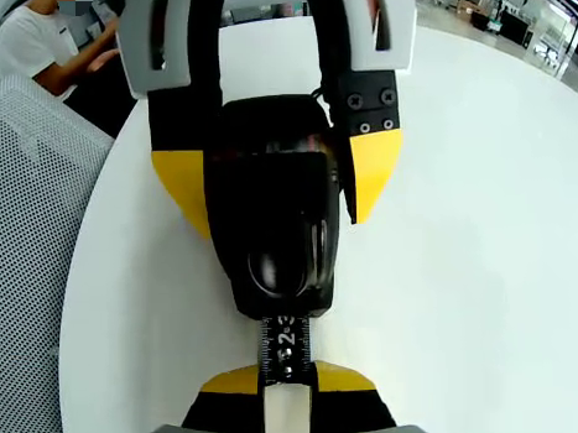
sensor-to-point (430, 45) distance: 29 cm.
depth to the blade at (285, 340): 11 cm.
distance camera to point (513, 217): 15 cm.
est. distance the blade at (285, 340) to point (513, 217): 19 cm.
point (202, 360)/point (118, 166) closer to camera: Point (202, 360).
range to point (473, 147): 18 cm.
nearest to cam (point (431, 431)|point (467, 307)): Point (431, 431).
